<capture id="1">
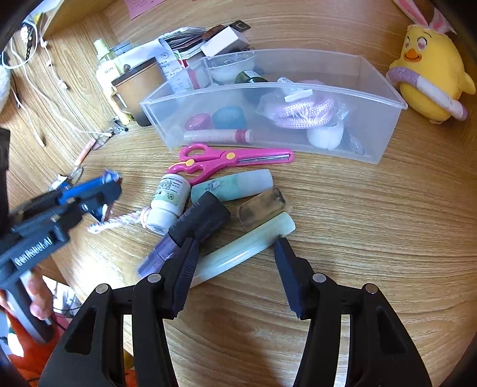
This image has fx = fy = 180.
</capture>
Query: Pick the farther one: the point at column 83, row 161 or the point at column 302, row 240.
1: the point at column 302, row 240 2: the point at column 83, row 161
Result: 2: the point at column 83, row 161
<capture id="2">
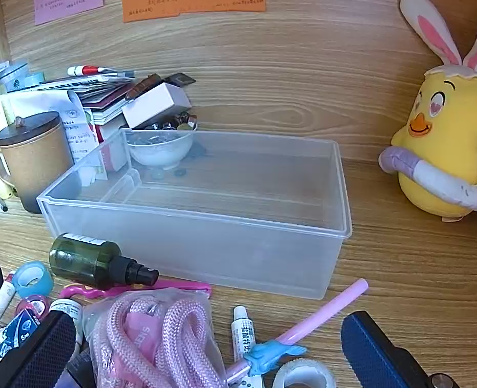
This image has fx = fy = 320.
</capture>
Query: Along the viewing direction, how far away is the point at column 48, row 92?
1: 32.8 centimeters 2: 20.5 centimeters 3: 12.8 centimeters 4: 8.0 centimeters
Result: 1: 32.8 centimeters
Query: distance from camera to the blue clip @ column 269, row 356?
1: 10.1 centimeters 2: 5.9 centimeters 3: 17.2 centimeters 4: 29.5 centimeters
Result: 3: 17.2 centimeters
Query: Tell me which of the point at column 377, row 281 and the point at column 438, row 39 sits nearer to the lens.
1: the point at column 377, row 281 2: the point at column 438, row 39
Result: 1: the point at column 377, row 281
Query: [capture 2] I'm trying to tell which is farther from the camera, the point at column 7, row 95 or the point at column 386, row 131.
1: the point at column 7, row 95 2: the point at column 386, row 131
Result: 2: the point at column 386, row 131
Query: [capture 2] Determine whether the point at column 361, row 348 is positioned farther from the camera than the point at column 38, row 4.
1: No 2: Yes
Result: 1: No
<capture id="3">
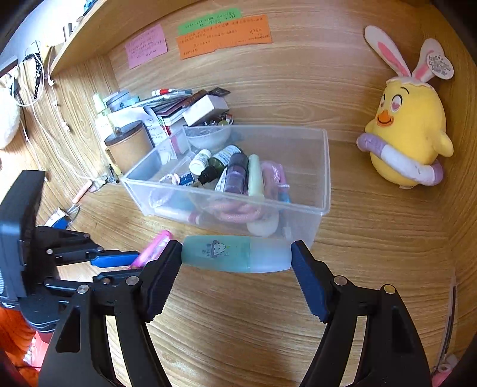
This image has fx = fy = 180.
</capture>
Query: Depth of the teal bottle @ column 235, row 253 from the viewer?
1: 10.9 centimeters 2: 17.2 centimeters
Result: 1: 10.9 centimeters
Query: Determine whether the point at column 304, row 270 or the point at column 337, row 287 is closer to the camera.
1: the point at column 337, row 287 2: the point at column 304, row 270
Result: 1: the point at column 337, row 287
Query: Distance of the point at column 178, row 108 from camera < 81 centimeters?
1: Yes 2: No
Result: 1: Yes
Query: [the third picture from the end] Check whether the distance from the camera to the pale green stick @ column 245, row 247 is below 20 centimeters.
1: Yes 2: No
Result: 1: Yes
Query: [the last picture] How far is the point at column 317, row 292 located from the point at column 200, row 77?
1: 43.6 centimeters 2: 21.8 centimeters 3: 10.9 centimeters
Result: 1: 43.6 centimeters
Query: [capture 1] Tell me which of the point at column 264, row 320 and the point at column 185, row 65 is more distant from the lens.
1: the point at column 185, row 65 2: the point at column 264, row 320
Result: 1: the point at column 185, row 65
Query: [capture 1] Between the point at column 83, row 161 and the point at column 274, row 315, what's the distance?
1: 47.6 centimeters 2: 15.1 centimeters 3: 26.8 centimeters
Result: 1: 47.6 centimeters
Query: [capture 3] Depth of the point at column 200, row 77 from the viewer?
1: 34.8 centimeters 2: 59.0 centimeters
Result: 1: 34.8 centimeters
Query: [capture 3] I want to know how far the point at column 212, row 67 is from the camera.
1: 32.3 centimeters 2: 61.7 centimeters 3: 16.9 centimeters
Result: 1: 32.3 centimeters
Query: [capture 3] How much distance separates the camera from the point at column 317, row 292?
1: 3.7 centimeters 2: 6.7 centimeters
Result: 2: 6.7 centimeters
